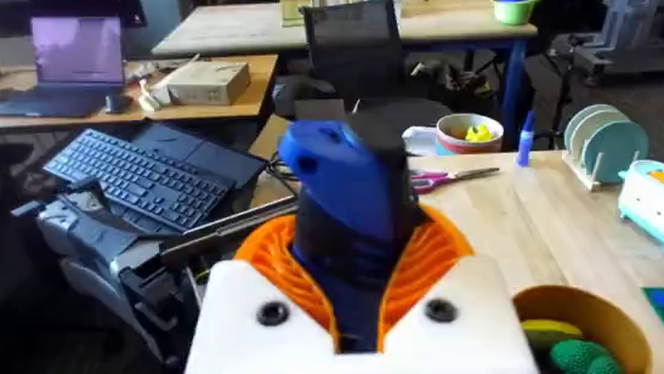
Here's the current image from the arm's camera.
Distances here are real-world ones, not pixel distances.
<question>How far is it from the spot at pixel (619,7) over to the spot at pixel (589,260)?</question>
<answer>A straight line from the spot at pixel (619,7) to the spot at pixel (589,260) would be 327 cm long.</answer>
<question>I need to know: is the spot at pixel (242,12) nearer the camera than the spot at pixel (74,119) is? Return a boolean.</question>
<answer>False</answer>
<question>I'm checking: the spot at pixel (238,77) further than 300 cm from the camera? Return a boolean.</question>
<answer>False</answer>
